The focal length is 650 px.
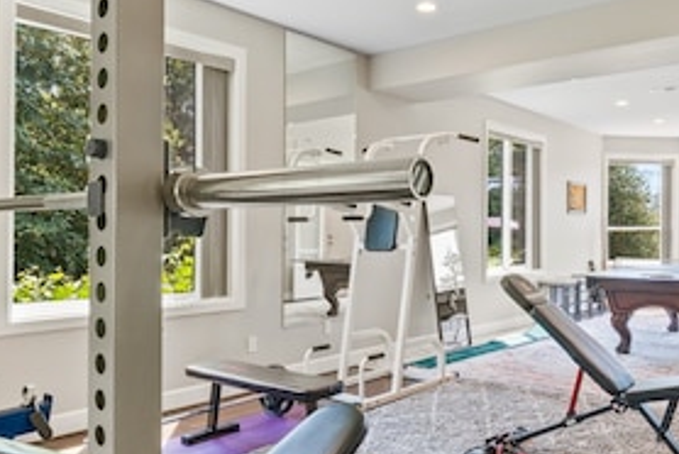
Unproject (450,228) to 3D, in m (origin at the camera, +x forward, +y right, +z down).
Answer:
(5.20, 0.93, 0.01)

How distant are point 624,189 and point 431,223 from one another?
20.4 feet

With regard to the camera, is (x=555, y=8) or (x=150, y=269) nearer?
(x=150, y=269)

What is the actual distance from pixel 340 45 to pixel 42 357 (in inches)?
126

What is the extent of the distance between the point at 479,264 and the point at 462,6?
3350 millimetres

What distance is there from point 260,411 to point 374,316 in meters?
1.10

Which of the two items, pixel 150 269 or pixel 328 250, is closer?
pixel 150 269

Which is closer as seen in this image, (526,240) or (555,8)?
(555,8)

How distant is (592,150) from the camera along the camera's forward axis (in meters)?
9.36

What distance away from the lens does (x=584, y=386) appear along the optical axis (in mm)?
4498

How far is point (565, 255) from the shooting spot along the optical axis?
28.2 feet

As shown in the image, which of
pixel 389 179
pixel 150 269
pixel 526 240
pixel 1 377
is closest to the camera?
pixel 389 179

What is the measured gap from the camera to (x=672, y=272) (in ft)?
20.9

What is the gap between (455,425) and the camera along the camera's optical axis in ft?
12.2

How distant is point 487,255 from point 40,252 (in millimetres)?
4619

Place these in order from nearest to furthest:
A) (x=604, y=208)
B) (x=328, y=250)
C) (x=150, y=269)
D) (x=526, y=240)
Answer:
(x=150, y=269) → (x=328, y=250) → (x=526, y=240) → (x=604, y=208)

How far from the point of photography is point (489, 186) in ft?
24.1

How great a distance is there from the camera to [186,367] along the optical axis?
408 cm

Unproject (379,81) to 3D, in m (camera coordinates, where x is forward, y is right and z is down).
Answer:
(5.66, 0.38, -1.27)

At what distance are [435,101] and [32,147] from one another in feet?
11.5

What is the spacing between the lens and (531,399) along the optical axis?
13.9ft

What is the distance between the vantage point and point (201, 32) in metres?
4.48

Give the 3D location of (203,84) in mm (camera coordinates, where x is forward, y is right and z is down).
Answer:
(4749, -931, -1018)
